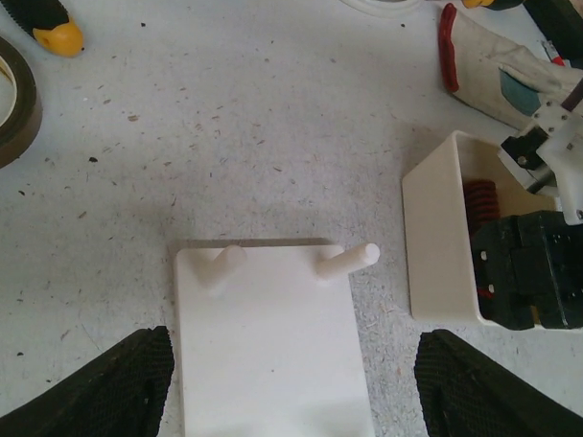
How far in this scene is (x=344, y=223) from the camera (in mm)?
305

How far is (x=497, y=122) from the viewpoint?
43.7 cm

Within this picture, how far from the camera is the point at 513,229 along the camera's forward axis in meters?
0.223

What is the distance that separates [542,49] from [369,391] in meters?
0.561

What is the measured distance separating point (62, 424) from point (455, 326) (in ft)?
1.046

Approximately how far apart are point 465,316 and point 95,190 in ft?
0.842

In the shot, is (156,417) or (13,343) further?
(13,343)

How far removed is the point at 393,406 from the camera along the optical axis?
0.269m

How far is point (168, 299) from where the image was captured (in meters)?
0.232

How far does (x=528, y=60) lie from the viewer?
0.482 metres

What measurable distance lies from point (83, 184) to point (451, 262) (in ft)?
0.831

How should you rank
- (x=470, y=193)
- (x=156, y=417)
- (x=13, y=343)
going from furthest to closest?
(x=470, y=193), (x=13, y=343), (x=156, y=417)

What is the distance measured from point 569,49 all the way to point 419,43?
0.982 ft

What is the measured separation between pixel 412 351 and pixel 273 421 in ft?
0.418

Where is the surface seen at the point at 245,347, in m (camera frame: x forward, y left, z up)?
(0.229, 0.028, -0.079)

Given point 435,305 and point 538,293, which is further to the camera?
point 435,305

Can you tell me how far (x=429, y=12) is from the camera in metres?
0.455

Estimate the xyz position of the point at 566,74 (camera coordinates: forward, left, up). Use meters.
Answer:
(0.500, -0.374, 0.196)

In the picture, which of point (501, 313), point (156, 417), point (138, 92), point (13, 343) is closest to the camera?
point (156, 417)

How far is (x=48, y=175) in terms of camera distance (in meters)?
0.231

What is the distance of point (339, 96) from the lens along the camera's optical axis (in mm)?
351

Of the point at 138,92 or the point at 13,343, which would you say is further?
the point at 138,92

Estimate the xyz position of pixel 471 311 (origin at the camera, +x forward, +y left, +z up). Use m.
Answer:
(0.243, -0.118, -0.061)
